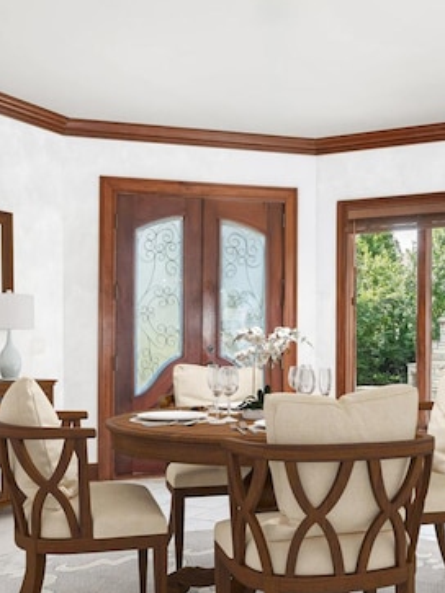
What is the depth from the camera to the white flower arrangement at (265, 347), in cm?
335.0
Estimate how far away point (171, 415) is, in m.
3.159
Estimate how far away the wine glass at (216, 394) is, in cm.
312.7
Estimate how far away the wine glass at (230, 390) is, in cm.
312.5
